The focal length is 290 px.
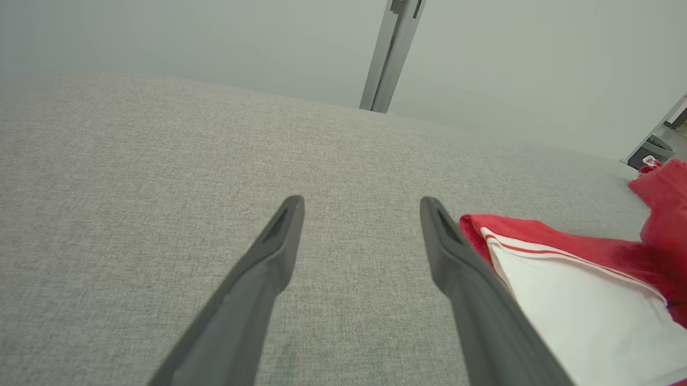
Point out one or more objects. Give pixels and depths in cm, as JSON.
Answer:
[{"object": "garment", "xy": [590, 306], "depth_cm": 20.7}]

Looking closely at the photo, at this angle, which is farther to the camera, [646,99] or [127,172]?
[646,99]

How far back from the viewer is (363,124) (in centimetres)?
37.5

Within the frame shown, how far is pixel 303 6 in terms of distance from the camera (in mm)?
565

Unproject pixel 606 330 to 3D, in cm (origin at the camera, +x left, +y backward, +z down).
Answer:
(-19.0, -19.5, 10.0)

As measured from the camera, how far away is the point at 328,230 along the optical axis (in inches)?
8.65

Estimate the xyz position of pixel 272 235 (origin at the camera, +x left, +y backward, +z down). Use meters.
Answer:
(0.021, -0.088, 0.013)

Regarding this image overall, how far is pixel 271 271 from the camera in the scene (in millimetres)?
77

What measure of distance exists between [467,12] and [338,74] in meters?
0.314

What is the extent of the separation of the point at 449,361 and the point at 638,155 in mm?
1352

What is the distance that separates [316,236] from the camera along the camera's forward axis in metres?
0.214

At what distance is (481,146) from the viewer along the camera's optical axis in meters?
0.404

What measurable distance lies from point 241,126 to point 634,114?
1.183 m

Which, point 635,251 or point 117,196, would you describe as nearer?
point 117,196

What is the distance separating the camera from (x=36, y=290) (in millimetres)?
150

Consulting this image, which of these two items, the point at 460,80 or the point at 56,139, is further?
the point at 460,80

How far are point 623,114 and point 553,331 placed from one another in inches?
41.17

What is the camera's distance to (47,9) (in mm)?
508
